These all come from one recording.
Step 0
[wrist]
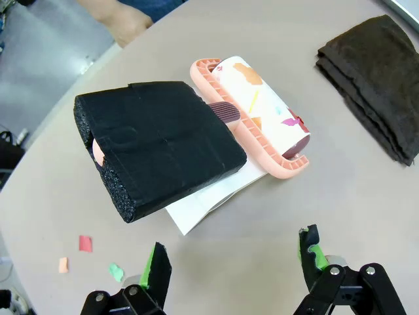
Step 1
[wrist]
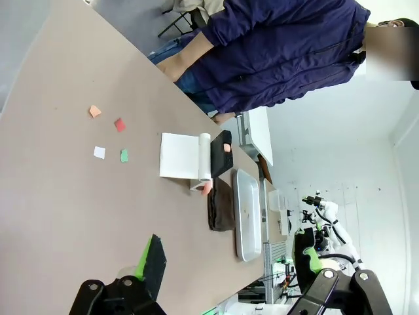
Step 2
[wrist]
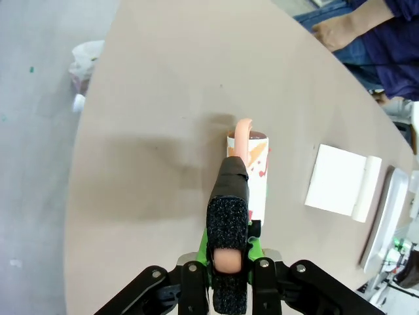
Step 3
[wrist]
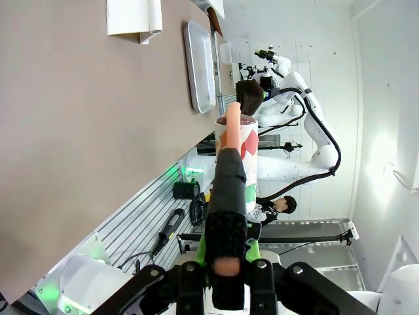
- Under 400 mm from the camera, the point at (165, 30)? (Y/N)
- N.
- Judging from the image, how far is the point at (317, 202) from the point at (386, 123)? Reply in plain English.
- They're about 2110 mm apart.
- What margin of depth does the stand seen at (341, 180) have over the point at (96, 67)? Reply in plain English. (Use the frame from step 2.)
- Approximately 162 mm.
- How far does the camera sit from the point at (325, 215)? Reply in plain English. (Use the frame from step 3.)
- The camera is 4274 mm from the point at (325, 215).
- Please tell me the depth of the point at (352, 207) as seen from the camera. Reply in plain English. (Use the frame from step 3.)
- About 3949 mm.
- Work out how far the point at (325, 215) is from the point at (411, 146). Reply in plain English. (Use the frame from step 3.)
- Best guess: 2537 mm.
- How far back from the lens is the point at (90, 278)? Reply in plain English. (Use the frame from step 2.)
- Depth: 206 mm.
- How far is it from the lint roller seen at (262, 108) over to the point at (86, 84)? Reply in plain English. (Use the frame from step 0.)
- Best guess: 258 mm.
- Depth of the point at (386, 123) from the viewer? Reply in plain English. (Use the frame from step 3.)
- It's 2675 mm away.
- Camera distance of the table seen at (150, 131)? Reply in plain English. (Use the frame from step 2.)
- It's 219 mm away.
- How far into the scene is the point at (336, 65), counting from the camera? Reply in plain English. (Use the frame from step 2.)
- Its depth is about 360 mm.
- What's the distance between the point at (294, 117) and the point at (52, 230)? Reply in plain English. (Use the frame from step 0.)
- It's about 333 mm.
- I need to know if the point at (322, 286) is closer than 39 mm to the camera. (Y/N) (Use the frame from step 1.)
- N.
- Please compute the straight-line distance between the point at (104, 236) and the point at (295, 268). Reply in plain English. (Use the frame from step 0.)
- ~218 mm
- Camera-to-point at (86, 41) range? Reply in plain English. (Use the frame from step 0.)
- Approximately 1099 mm.
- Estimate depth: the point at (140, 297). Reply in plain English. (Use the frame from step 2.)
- Roughly 79 mm.
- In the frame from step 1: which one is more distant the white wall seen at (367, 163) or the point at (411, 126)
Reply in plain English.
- The farther one is the white wall seen at (367, 163).
